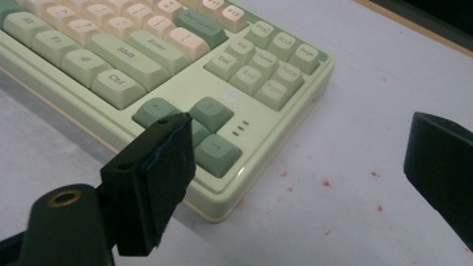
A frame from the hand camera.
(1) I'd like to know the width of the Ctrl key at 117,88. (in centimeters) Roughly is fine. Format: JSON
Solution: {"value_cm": 2}
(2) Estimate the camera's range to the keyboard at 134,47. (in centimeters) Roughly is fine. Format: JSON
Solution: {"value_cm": 18}
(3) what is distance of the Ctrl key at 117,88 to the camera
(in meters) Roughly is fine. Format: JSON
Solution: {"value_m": 0.15}
